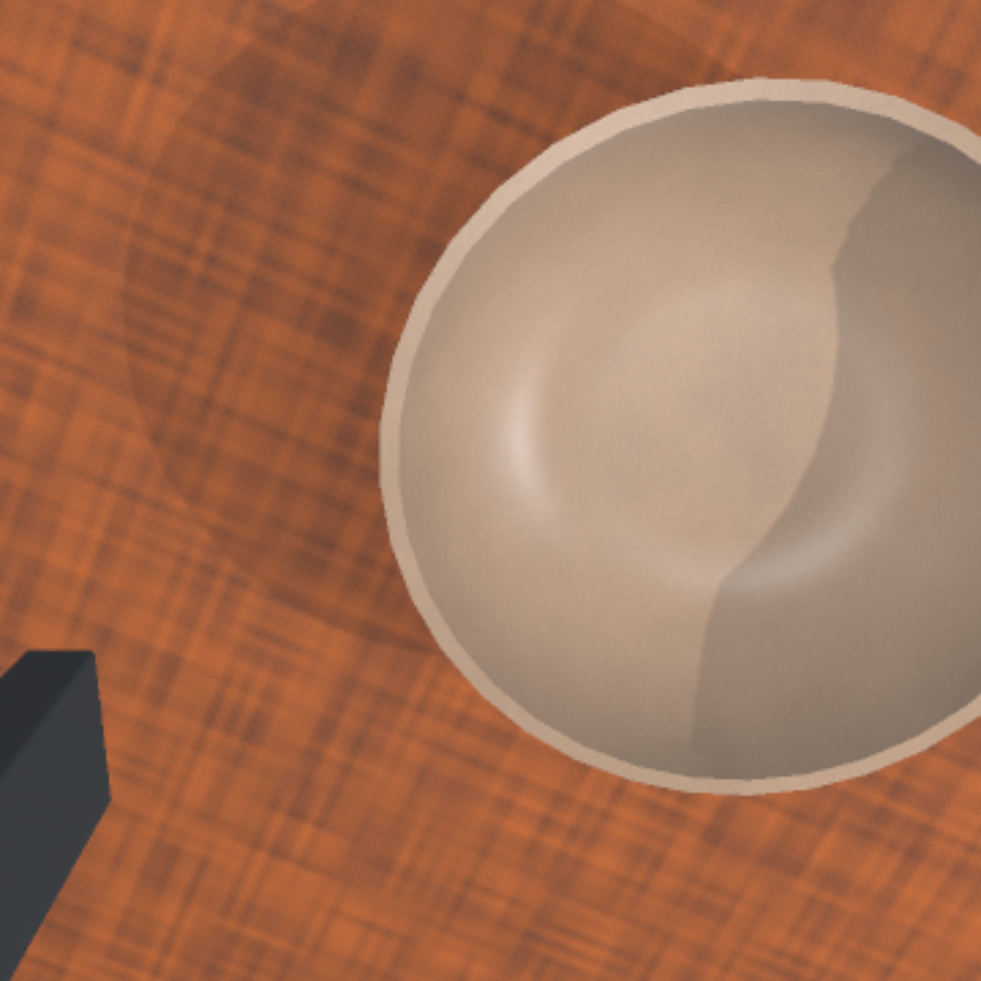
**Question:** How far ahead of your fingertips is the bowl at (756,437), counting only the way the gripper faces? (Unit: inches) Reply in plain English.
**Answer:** The axial distance from the jaws to the bowl at (756,437) is 4.9 in.

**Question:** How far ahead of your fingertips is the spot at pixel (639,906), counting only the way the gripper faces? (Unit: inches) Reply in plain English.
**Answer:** The axial distance from the jaws to the spot at pixel (639,906) is 5.1 in.

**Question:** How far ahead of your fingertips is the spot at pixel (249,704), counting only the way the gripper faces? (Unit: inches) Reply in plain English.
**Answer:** The axial distance from the jaws to the spot at pixel (249,704) is 5.2 in.

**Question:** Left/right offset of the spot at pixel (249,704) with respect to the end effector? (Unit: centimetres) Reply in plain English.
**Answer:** The side offset from the fingertips to the spot at pixel (249,704) works out to 6.4 cm left.

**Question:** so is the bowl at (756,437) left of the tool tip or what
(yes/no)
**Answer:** no

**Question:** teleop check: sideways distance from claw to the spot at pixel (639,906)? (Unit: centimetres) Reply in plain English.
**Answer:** The arm's lateral step to align the jaws with the spot at pixel (639,906) is 1.5 cm right.

